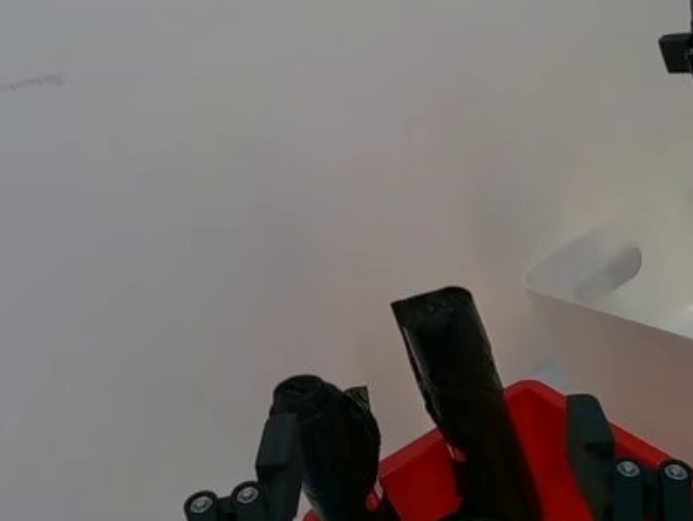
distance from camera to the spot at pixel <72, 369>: 0.433 m
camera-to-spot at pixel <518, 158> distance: 0.530 m
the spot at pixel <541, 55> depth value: 0.519 m
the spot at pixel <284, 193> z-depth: 0.461 m
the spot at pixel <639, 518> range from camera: 0.148 m
